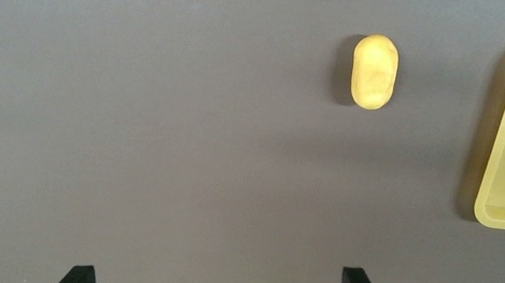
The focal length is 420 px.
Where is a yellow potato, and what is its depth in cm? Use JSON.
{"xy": [375, 68], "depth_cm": 49.9}
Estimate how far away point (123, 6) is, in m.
0.54
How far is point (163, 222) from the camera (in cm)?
62.6
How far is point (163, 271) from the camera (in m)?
0.65
